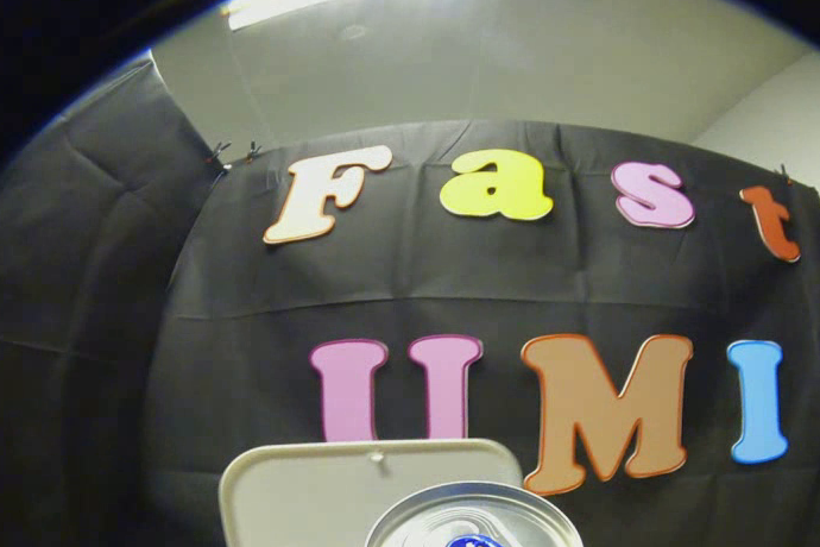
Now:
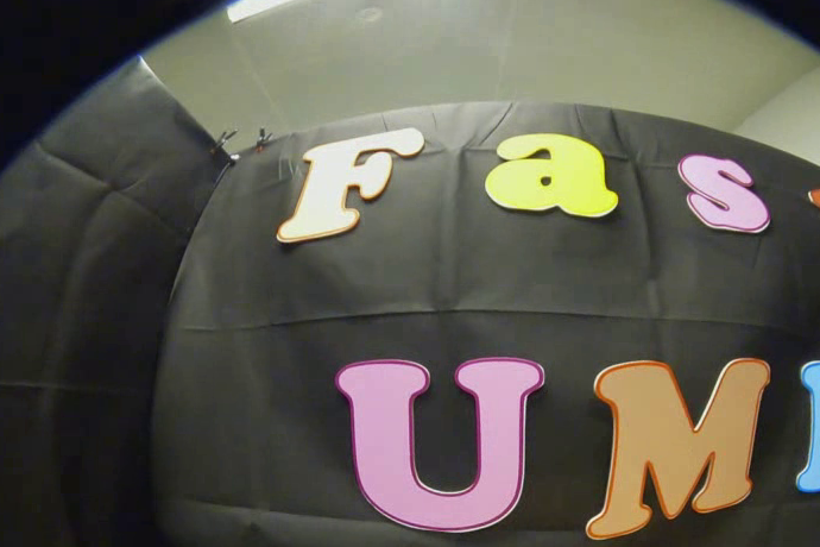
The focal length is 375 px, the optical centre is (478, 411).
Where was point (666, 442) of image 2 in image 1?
[591, 407]
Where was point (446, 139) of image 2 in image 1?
[410, 155]
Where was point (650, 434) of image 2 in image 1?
[576, 398]
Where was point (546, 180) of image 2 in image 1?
[491, 189]
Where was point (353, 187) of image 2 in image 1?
[330, 197]
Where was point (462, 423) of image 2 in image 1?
[415, 391]
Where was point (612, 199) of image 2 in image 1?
[548, 203]
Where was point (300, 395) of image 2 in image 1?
[278, 370]
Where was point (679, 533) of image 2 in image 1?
[618, 498]
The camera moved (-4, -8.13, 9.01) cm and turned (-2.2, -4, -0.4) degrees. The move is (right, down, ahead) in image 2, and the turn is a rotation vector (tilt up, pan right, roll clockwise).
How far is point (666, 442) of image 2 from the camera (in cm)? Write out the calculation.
Match in image 1: (591, 407)
Lens distortion: too large to triangulate
Estimated depth ~ 49.4 cm
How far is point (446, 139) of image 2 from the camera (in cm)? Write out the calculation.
Match in image 1: (410, 155)
Lens distortion: too large to triangulate
Estimated depth ~ 53.8 cm
